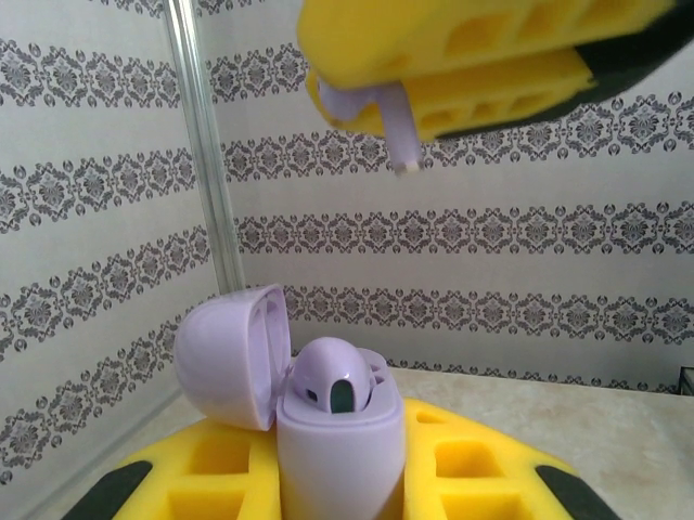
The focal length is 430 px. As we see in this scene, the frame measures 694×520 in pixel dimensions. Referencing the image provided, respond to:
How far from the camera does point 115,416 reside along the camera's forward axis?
0.602 meters

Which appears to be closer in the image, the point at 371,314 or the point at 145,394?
the point at 145,394

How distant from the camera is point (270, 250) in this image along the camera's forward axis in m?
0.782

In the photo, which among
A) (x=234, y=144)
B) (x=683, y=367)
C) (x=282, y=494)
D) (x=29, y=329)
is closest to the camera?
(x=282, y=494)

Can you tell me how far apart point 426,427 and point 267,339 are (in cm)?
3.1

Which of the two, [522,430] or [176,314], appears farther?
[176,314]

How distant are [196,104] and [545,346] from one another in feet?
2.257

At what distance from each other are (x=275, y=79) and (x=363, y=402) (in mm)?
696

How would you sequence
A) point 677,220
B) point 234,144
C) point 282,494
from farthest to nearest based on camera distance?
point 234,144 > point 677,220 > point 282,494

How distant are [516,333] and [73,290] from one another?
2.084ft

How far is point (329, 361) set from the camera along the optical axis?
6.6 centimetres

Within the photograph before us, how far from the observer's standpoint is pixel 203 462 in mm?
69

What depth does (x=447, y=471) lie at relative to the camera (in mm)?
70

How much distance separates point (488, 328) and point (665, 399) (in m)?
0.237

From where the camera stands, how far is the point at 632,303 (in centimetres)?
59.1

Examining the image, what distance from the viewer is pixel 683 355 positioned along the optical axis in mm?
588

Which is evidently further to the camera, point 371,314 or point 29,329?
point 371,314

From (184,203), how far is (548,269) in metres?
0.588

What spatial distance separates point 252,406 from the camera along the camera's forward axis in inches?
2.53

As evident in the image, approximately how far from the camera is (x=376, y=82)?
0.265 ft

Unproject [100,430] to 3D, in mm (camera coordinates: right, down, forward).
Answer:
(-329, 229, 579)

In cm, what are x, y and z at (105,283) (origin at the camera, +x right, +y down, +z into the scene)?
(-32.4, 2.7, 58.7)

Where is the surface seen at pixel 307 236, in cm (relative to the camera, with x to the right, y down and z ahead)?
(-5.6, -4.7, 74.6)
